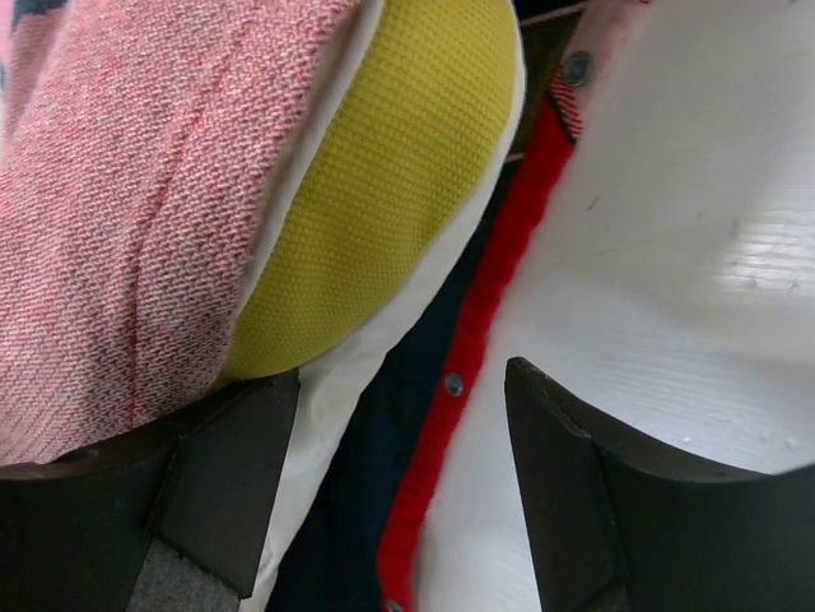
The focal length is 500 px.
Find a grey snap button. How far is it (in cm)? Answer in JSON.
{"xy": [578, 63], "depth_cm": 17.9}
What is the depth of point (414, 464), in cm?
24.6
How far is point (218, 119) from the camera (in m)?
0.098
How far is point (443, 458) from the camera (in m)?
0.242
